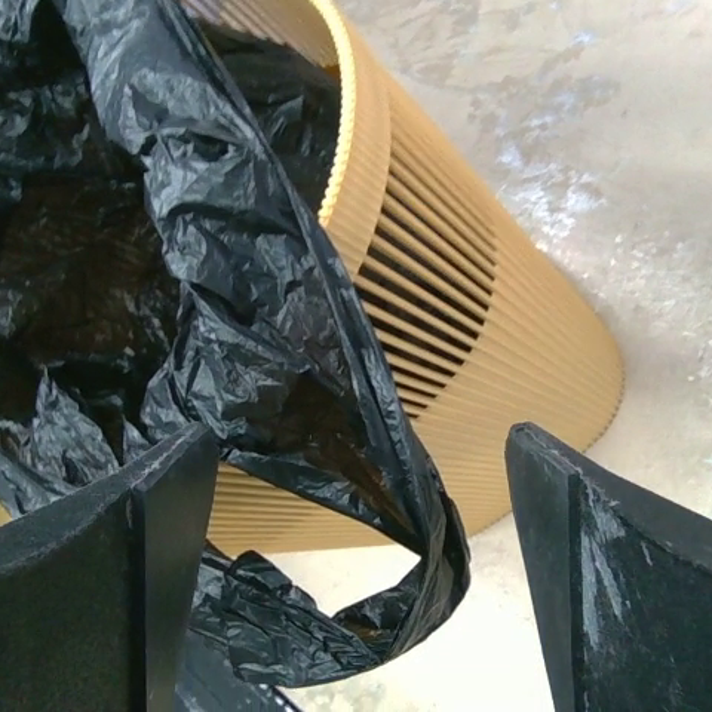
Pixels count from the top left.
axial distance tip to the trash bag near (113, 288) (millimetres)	199
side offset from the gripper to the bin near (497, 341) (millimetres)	54 right
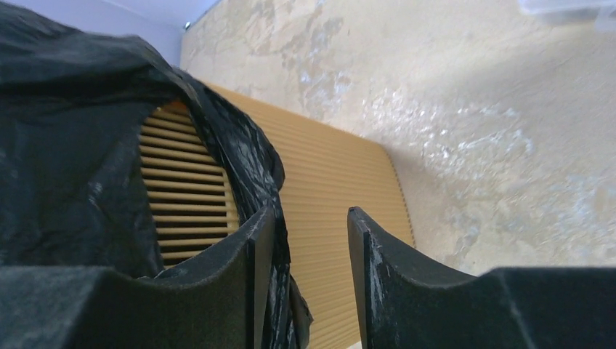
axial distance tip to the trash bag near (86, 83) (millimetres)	39
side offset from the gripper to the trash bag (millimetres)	95 left
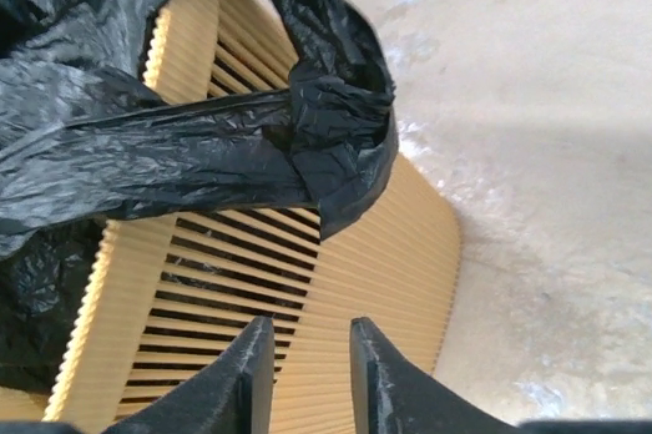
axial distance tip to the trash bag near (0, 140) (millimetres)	40
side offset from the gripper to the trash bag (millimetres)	82 left
